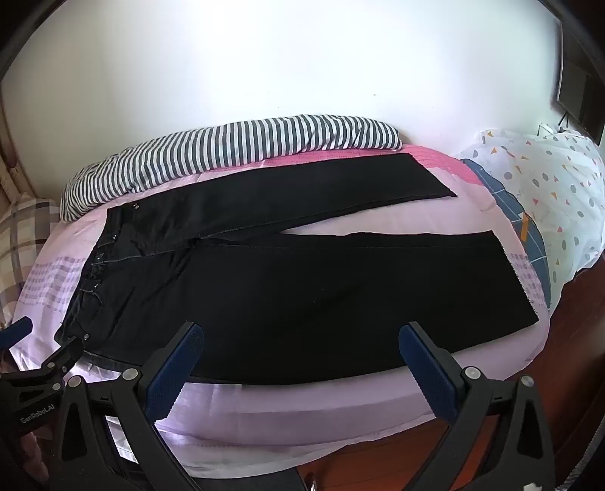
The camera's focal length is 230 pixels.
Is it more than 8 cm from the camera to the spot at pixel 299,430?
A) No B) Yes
B
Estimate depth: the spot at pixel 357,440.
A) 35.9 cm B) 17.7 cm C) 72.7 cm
B
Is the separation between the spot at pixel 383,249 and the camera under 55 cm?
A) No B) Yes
B
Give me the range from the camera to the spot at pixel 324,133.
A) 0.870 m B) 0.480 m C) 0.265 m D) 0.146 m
B
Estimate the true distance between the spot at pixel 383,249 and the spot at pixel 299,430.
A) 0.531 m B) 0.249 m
B
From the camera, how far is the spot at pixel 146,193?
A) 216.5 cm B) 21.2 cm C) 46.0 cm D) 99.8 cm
C
